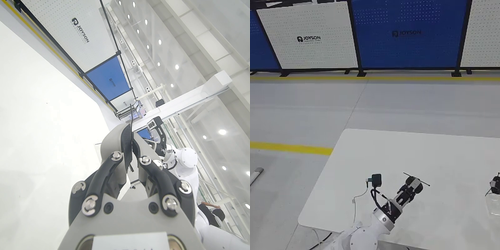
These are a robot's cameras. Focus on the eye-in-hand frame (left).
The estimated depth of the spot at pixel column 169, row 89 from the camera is 4.34 m.
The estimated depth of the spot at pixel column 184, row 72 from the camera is 3.29 m.
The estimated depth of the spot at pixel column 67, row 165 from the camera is 0.28 m.
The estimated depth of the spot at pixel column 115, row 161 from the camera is 0.08 m.
